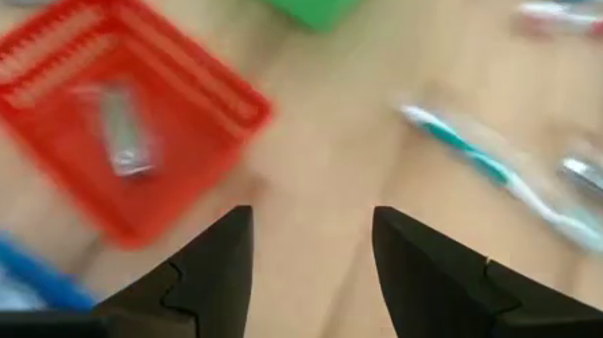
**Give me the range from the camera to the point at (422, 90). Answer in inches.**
The point at (422, 90) sits about 13.3 inches away.

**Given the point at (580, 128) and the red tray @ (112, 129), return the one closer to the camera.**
The red tray @ (112, 129) is closer.

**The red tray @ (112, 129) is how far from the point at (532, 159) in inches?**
Around 11.7 inches.

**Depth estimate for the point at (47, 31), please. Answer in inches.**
Around 10.1 inches.

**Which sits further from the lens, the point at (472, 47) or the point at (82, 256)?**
My answer is the point at (472, 47).

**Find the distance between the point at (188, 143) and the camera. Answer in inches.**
11.4 inches.

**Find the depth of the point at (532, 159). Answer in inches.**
Somewhere near 13.0 inches.

